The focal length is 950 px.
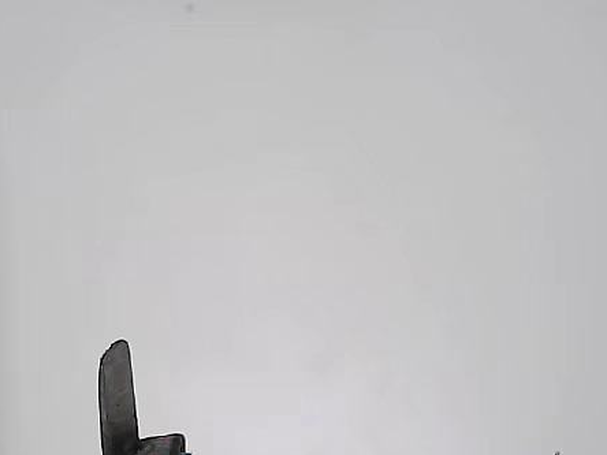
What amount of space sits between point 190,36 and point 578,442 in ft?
0.688

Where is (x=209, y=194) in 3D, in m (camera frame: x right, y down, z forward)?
(-0.032, -0.011, 0.326)

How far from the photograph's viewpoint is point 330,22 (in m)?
0.364

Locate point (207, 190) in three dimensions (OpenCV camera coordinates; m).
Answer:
(-0.033, -0.013, 0.327)

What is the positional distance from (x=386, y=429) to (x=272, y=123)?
0.119 metres

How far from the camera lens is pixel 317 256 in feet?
1.034

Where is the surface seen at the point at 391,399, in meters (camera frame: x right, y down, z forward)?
(0.028, 0.054, 0.291)

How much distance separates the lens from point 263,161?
0.333m

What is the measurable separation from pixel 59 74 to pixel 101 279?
0.092m

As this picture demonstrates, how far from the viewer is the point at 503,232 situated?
1.047 feet

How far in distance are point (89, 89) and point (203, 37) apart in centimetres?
4.9

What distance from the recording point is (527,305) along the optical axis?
306 millimetres

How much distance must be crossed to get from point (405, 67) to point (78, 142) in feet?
0.411

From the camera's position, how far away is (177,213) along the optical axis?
323 millimetres

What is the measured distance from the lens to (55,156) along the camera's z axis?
335 millimetres

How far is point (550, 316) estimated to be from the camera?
0.998 ft

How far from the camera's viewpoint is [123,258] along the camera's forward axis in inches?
12.38

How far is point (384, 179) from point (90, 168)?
0.104 metres
